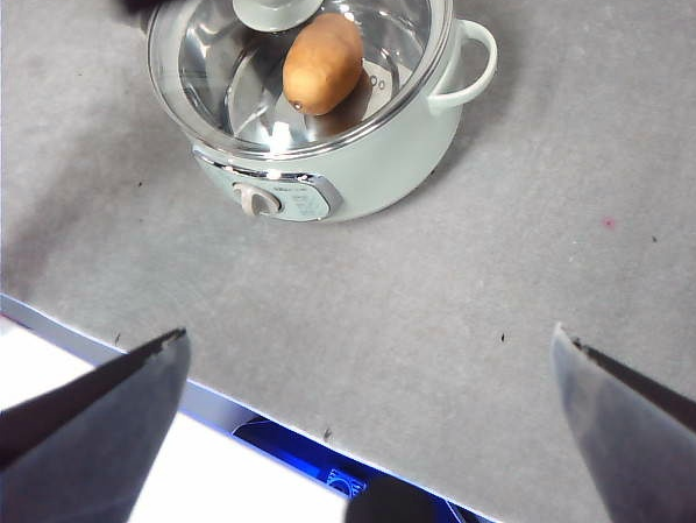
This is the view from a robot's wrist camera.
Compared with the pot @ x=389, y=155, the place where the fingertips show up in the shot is lower.
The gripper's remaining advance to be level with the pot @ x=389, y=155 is 278 mm.
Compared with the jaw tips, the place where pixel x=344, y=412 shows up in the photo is lower.
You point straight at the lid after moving 8 mm right and 94 mm up.
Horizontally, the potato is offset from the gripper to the left.
